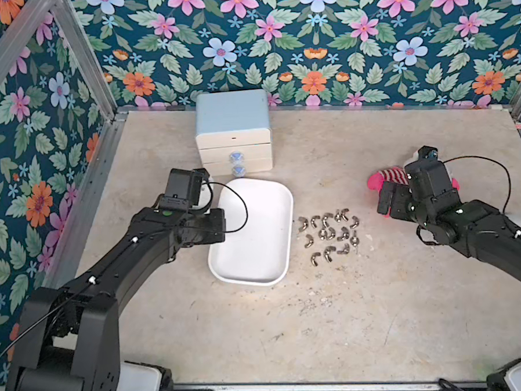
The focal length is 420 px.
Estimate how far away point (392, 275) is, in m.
0.917
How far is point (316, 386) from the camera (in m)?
0.787
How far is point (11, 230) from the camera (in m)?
0.859
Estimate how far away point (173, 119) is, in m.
1.210
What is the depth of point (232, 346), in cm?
82.7
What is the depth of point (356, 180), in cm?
106.7
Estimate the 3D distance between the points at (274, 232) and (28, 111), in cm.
60.0
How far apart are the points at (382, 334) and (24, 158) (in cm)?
82.0
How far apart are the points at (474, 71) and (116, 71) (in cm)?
98.2
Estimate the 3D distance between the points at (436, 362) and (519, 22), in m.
0.808
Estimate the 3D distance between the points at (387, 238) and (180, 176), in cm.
50.8
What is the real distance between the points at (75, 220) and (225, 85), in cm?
52.4
